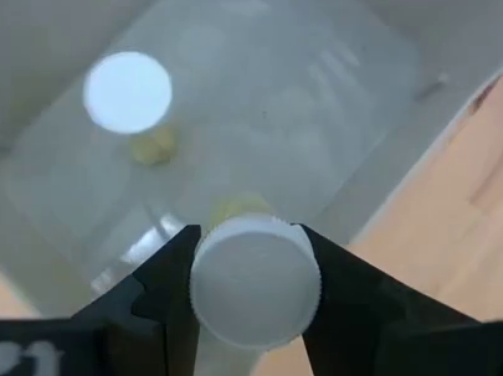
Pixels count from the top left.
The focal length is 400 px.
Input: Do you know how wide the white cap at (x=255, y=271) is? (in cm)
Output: 2.6
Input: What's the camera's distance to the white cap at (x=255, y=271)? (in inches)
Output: 3.1
